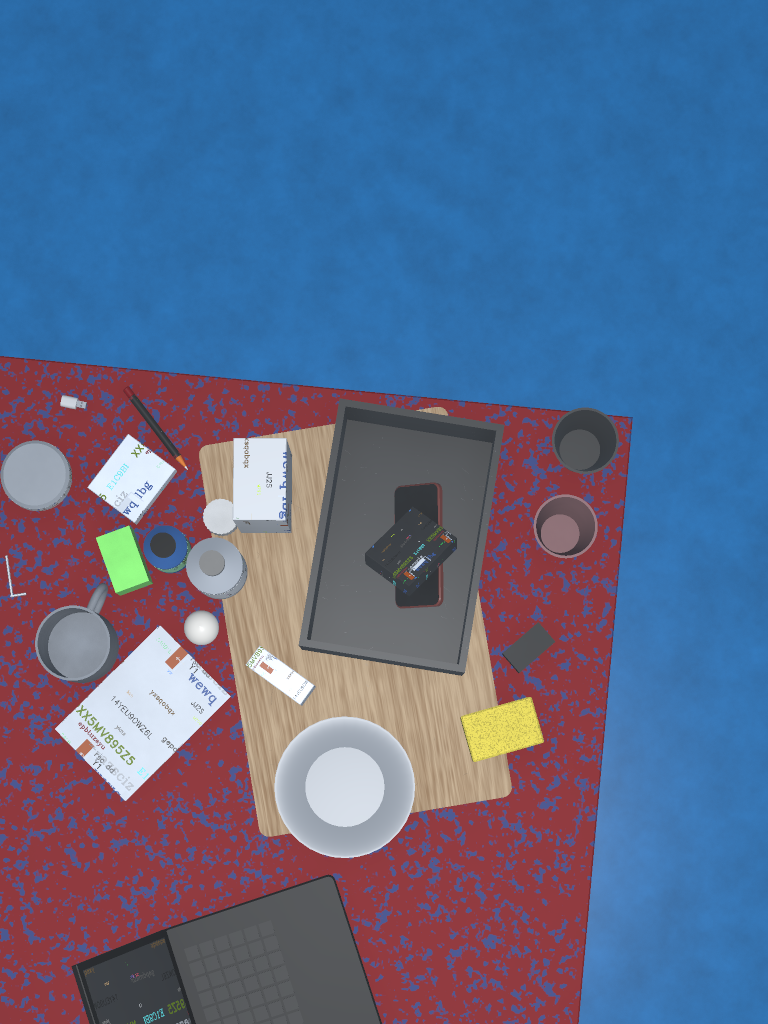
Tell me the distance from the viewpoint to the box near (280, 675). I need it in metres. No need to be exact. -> 3.0
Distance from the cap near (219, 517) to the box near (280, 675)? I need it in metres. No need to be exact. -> 0.2
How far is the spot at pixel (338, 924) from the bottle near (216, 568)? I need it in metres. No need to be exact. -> 0.5
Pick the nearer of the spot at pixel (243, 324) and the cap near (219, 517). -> cap near (219, 517)
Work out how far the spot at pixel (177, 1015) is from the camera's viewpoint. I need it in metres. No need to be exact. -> 3.0
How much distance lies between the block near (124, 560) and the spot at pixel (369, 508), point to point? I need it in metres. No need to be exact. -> 0.3
